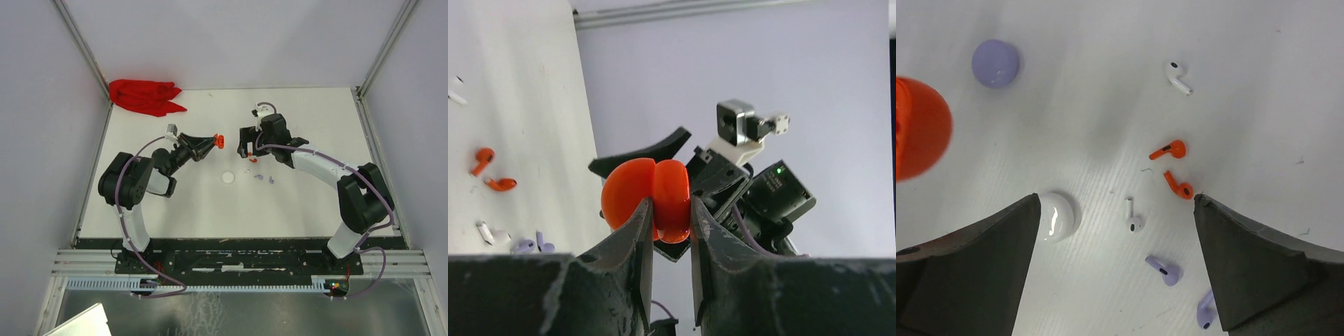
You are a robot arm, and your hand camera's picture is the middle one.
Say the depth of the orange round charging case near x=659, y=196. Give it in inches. 5.4 in
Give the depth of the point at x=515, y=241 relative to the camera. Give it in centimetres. 29.1 cm
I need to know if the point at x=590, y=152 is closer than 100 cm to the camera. yes
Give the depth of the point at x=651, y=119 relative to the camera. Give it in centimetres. 79.8 cm
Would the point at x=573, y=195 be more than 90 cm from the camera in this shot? no
